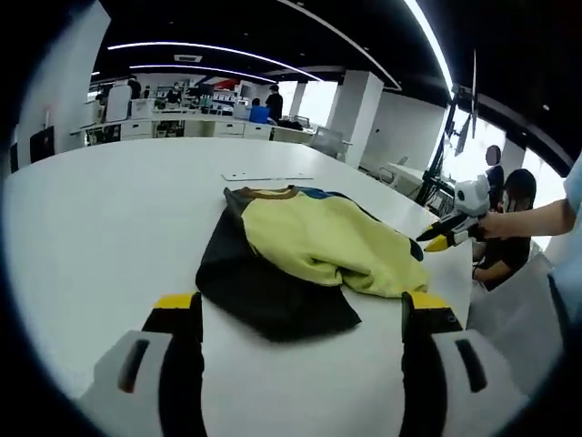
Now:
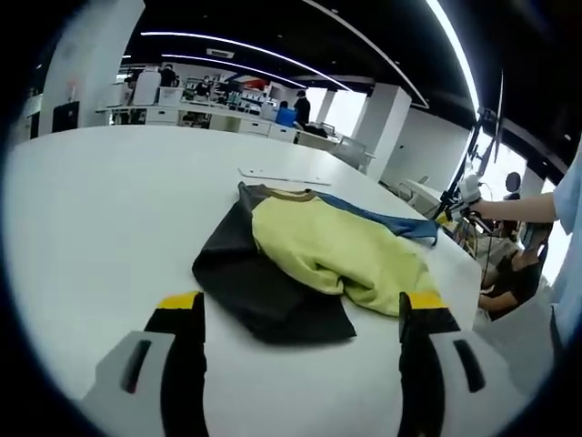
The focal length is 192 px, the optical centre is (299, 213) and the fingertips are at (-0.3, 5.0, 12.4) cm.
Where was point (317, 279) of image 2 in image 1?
[315, 273]
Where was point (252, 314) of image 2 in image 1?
[258, 316]
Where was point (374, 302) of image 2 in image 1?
[373, 287]
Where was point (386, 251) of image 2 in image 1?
[376, 238]
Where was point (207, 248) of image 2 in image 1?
[206, 259]
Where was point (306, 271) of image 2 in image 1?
[303, 267]
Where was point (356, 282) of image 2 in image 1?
[354, 271]
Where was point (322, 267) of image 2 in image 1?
[318, 261]
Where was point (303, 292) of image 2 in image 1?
[303, 288]
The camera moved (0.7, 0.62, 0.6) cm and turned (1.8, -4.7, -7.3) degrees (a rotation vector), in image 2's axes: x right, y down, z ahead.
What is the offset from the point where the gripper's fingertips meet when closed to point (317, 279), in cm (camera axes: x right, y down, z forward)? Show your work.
In image 1: (315, 273)
Lens distortion: small
With the camera's turn undone = (315, 273) rotated by (-1.8, 4.7, 7.3) degrees = (323, 283)
Parallax in x = 323 − 317 = 6 px, too small to triangulate
Depth by eye ≈ 19.9 cm
Right of the camera ≈ 2.0 cm
Down from the camera ≈ 7.0 cm
From the fingertips = (right, down, depth) − fingertips = (2.0, 7.0, 19.9) − (-0.3, 5.0, 12.4) = (2.3, 2.0, 7.5) cm
If I closed now, would that point be between the fingertips? no
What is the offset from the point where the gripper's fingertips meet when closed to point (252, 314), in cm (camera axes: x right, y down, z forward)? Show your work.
In image 1: (258, 316)
Lens distortion: too large to triangulate
Depth by eye ≈ 15.2 cm
Right of the camera ≈ -4.3 cm
Down from the camera ≈ 9.0 cm
From the fingertips = (right, down, depth) − fingertips = (-4.3, 9.0, 15.2) − (-0.3, 5.0, 12.4) = (-4.0, 4.0, 2.8) cm
If I closed now, would that point be between the fingertips? no
